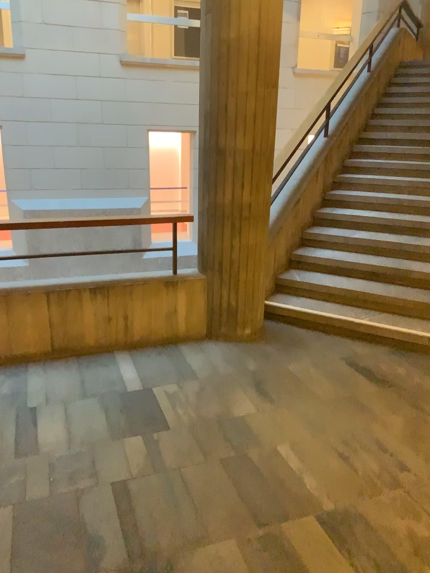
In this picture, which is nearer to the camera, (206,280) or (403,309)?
(206,280)

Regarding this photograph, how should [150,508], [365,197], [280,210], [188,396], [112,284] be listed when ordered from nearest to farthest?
[150,508] < [188,396] < [112,284] < [280,210] < [365,197]

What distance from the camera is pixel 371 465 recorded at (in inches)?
89.6

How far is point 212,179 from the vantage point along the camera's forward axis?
327 cm

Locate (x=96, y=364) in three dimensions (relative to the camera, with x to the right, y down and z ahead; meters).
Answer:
(-0.79, 0.57, 3.19)

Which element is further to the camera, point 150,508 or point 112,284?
point 112,284

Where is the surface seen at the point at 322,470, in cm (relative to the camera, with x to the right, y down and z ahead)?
(51, 89, 223)

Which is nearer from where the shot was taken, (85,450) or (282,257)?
(85,450)

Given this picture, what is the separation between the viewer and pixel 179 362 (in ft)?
10.7

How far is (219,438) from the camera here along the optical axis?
2.44 m

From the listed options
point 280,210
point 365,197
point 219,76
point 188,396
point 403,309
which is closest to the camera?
point 188,396

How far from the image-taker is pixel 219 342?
3.59 m

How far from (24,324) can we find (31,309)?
4.5 inches

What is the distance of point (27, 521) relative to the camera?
189cm

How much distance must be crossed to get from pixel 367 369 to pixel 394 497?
1.20 meters

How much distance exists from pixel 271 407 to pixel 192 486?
78 cm

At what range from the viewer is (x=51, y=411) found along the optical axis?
2627 mm

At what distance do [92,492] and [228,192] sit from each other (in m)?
2.07

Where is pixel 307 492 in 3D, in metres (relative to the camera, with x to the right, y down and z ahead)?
(0.41, 0.93, 2.09)

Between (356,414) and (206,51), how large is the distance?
2.40 metres

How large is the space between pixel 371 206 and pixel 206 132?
91.2 inches

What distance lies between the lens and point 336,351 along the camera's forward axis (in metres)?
3.47

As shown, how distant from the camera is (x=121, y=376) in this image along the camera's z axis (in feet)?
10.0
